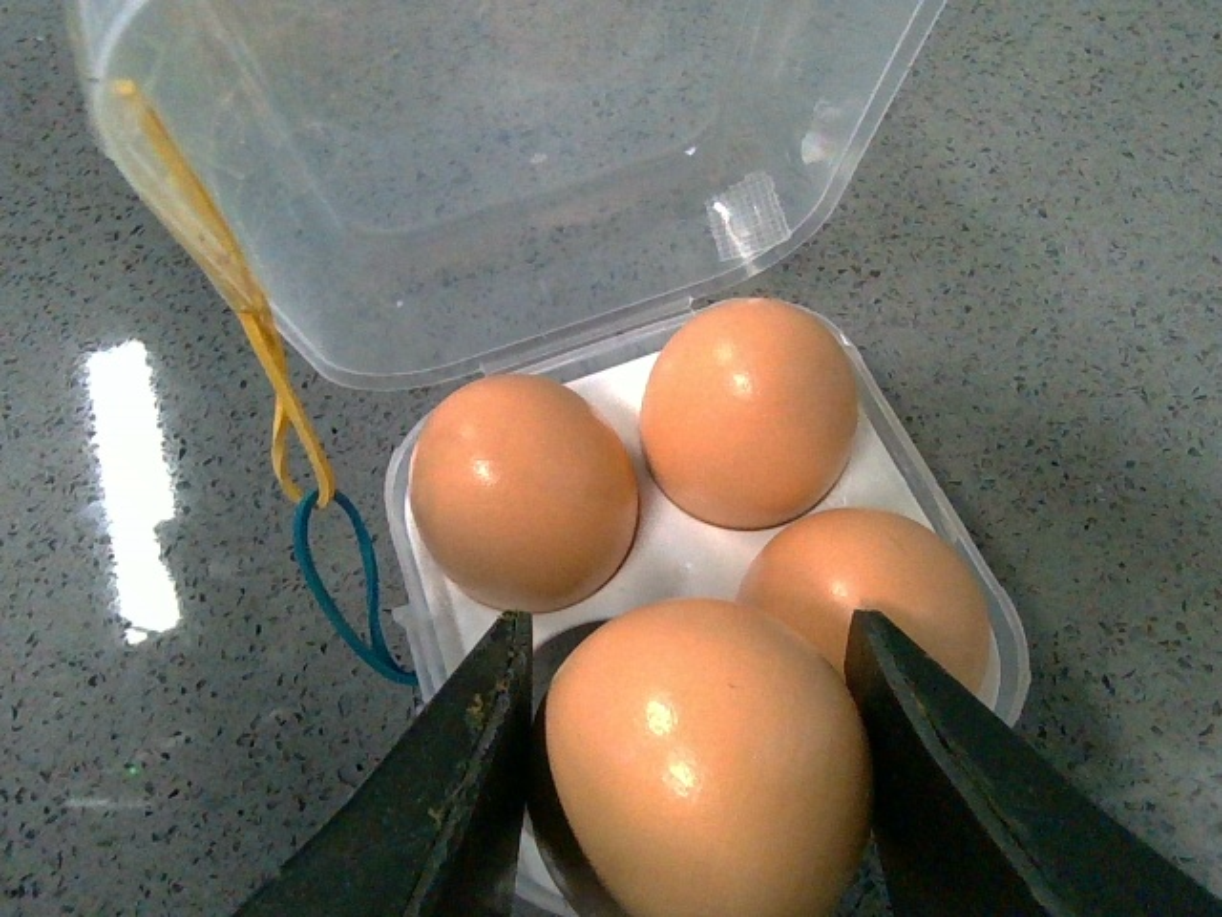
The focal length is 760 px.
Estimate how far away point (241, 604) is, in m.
0.180
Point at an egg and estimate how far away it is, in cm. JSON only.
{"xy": [520, 478], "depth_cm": 12.7}
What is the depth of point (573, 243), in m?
0.231
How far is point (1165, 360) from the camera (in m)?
0.199
